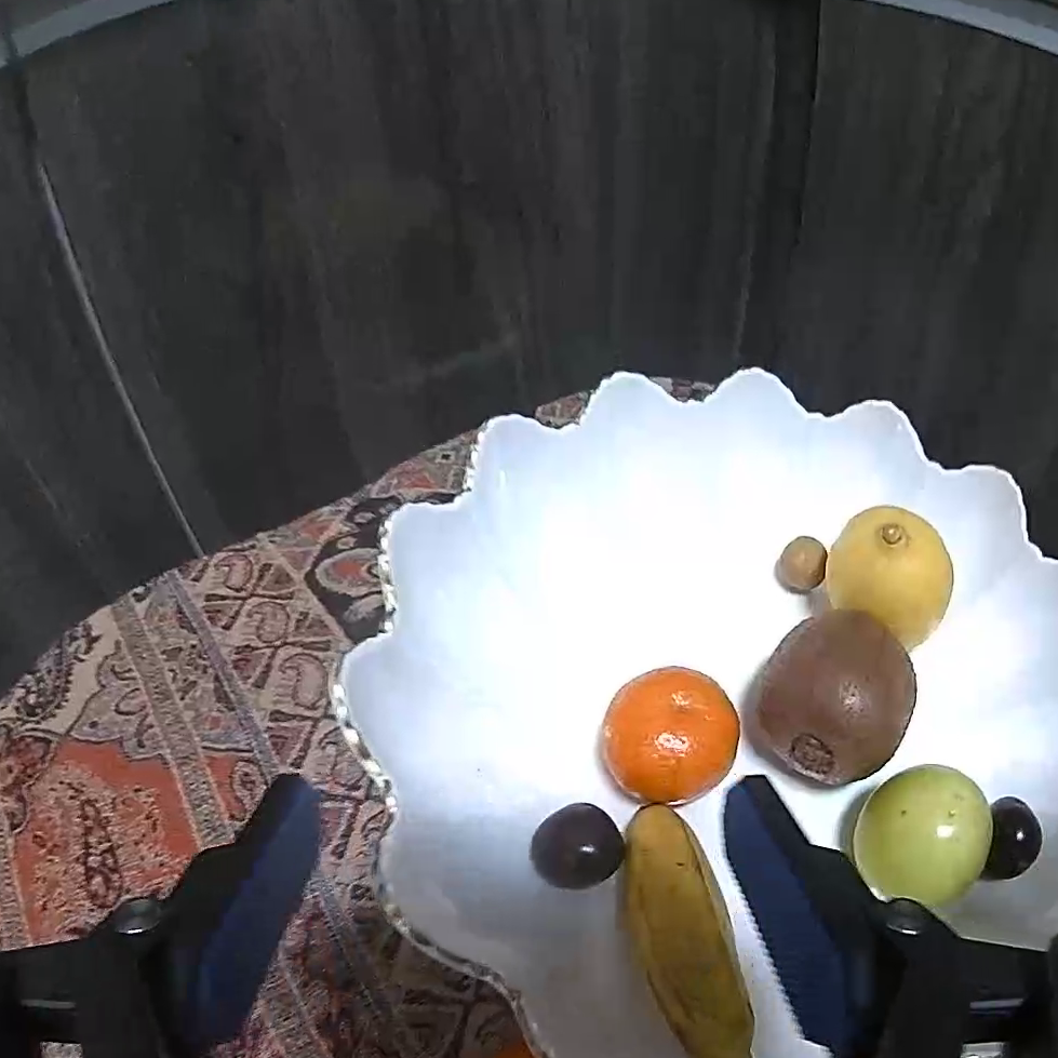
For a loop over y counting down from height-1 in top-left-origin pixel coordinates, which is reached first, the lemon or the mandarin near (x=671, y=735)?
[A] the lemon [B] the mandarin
B
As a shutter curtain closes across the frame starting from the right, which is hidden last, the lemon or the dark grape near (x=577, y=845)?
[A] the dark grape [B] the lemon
A
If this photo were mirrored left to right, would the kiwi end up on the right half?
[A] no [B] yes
A
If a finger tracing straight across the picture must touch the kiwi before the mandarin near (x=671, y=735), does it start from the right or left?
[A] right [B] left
A
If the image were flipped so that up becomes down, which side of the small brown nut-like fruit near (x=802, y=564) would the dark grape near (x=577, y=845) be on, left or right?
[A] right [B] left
B
